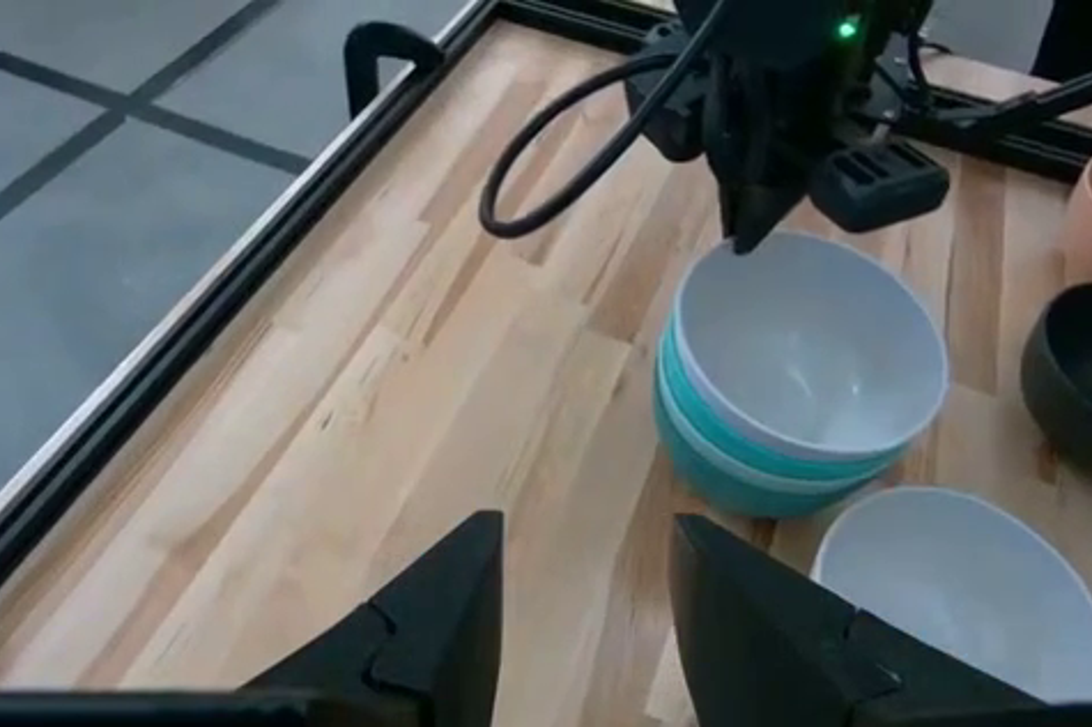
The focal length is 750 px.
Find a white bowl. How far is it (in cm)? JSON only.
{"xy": [817, 366], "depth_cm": 47.4}
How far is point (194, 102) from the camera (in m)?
2.12
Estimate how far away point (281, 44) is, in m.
2.32
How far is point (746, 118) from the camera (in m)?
0.34
